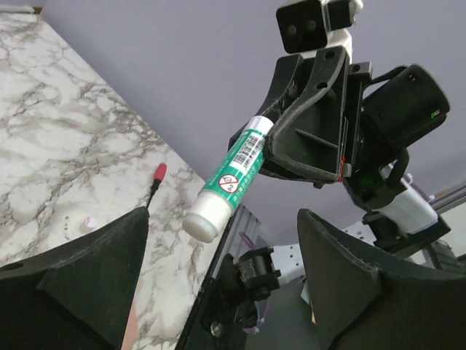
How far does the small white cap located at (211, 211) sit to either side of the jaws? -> Should be 0.004 m left.
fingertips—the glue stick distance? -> approx 0.021 m
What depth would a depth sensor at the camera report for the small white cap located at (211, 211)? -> About 0.127 m from the camera.
